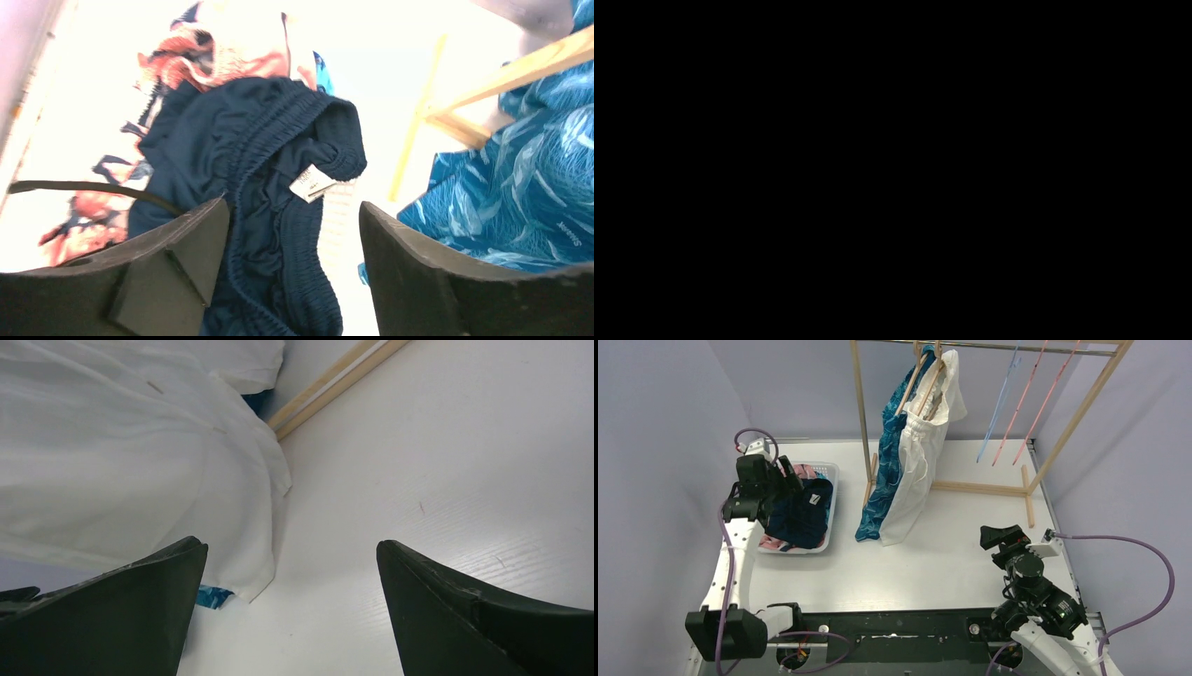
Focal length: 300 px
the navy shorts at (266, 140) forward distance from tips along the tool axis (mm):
99
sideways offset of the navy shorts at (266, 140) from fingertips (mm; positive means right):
-25
